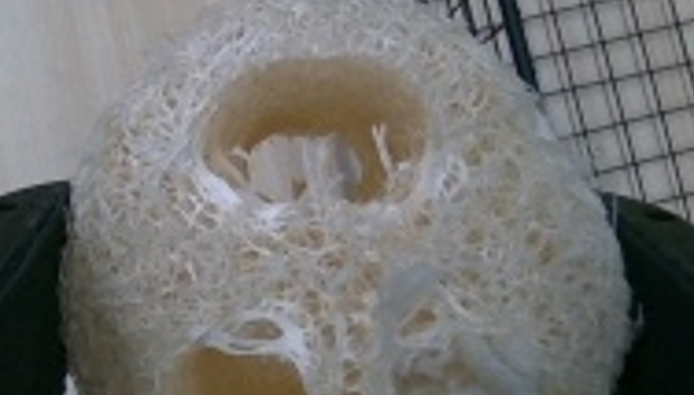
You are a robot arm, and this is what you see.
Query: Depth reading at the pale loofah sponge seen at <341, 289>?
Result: 0.070m
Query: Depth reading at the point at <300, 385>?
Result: 0.072m
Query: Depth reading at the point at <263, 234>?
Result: 0.071m
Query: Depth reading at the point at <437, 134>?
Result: 0.071m
